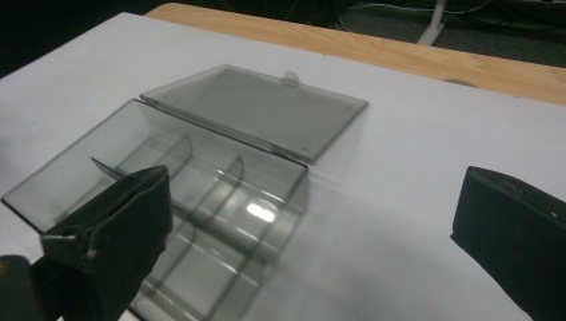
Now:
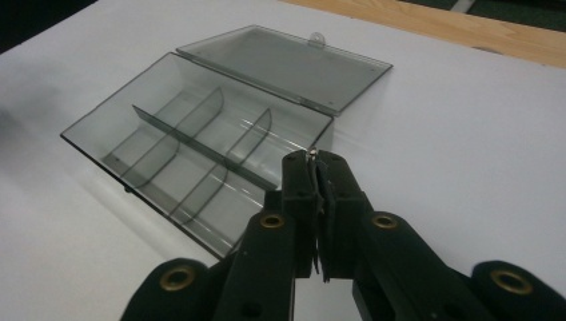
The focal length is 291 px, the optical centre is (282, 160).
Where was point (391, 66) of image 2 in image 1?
[367, 103]
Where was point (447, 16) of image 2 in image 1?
[418, 50]
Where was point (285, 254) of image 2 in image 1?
on the gripper
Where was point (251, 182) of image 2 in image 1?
[222, 241]
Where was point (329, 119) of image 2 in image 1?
[302, 169]
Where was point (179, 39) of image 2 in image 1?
[147, 81]
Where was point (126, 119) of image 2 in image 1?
[85, 172]
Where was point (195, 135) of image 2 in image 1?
hidden
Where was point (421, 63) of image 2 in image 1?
[396, 99]
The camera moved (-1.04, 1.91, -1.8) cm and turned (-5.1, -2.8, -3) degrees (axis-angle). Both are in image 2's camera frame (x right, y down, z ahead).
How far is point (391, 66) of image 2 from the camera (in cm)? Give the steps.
Same point in image 1: (367, 103)
Lens distortion: small
With the camera's turn undone = (367, 103) rotated by (5.1, 2.8, 3) degrees = (388, 80)
Disparity in y = 80 - 66 = 14 px
Pixels from centre = 80 - 160 = -80 px
Depth = (focal length * move down - pixels from centre * move ahead) / disparity = (291 * 1.91 - (-80) * (-1.8)) / 14 = (555.81 - 144) / 14 = 411.81 / 14 = 29.4 cm
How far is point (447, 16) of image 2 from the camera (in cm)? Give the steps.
Same point in image 1: (418, 50)
Lens distortion: small
With the camera's turn undone = (418, 50) rotated by (5.1, 2.8, 3) degrees = (448, 24)
Disparity in y = 24 - 16 = 8 px, too small to triangulate
Estimated depth: about 36.8 cm
